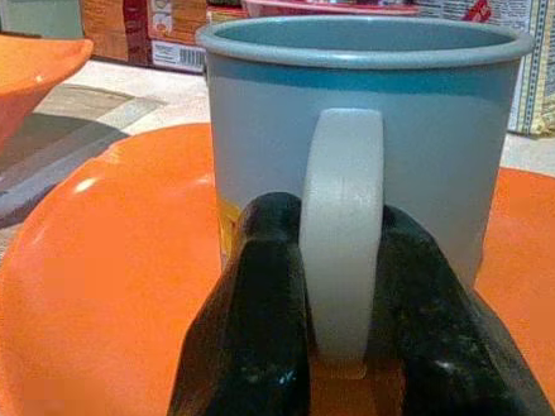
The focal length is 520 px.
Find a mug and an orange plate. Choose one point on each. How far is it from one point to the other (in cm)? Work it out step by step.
Mug: at (364, 134), depth ≈ 9.2 cm
Orange plate: at (85, 310), depth ≈ 14.0 cm
Gap across the image ≈ 8.1 cm
Depth gap = 14.0 - 9.2 = 4.8 cm
Total distance = sqrt(gap across the image^2 + depth gap^2) = sqrt(8.1^2 + 4.8^2) = 9.4 cm
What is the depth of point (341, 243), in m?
0.076
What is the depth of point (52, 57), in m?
0.259
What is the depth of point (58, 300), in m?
0.141
